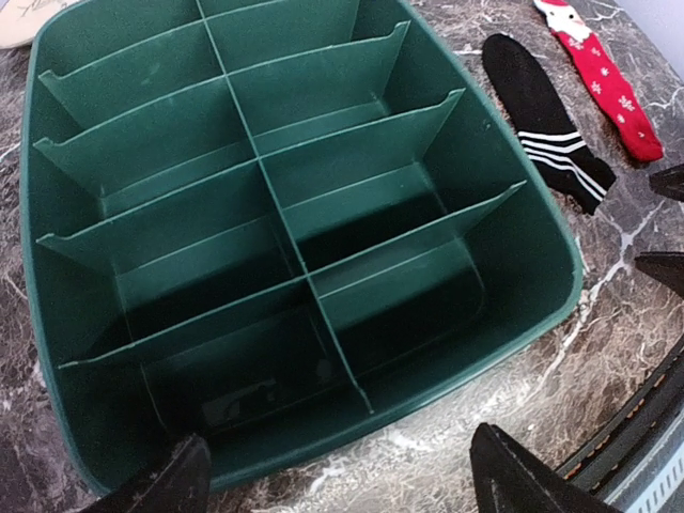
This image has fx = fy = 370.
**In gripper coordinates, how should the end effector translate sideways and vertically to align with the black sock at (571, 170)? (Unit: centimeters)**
Right 19.3 cm / up 5.0 cm

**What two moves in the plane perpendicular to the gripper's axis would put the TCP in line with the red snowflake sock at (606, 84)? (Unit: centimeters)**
Right 30.0 cm / up 14.2 cm

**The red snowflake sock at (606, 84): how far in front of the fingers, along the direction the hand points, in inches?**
11.4 in

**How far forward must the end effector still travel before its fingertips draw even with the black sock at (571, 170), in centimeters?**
19.9 cm

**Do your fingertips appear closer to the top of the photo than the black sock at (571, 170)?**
No

